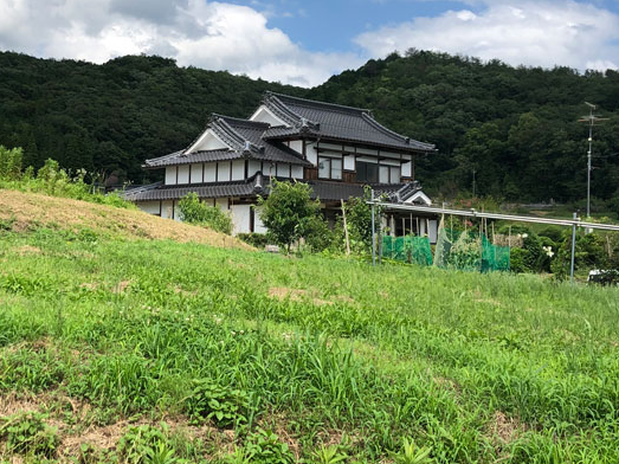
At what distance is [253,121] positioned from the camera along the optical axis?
3247 cm

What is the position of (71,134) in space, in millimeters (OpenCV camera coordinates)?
(-12458, -5094, 35680)

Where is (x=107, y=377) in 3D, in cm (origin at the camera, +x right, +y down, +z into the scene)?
(-100, 72, 346)

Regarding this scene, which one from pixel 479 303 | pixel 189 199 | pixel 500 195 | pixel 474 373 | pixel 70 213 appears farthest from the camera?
pixel 500 195

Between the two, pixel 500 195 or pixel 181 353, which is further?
pixel 500 195

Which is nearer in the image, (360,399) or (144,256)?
(360,399)

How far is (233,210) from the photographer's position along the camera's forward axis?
29.5 m

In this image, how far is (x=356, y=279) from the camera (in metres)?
8.58

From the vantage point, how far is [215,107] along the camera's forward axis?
45.4 meters

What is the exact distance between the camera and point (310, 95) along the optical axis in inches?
2006

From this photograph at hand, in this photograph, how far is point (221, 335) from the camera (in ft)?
14.4

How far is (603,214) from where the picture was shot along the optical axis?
3835 centimetres

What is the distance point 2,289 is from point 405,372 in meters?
3.24

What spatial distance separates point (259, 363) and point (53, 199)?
10575 mm

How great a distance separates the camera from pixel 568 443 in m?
3.56

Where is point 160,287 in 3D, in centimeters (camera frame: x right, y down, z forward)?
(-135, 49, 630)

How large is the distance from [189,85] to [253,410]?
151ft

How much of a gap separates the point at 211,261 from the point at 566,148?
37960 millimetres

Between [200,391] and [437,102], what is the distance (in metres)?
48.6

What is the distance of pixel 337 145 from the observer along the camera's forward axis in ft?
106

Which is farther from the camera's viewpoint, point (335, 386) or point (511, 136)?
point (511, 136)

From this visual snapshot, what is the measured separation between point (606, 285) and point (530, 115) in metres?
35.7

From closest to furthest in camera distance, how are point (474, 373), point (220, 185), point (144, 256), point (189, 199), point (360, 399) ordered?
point (360, 399) < point (474, 373) < point (144, 256) < point (189, 199) < point (220, 185)
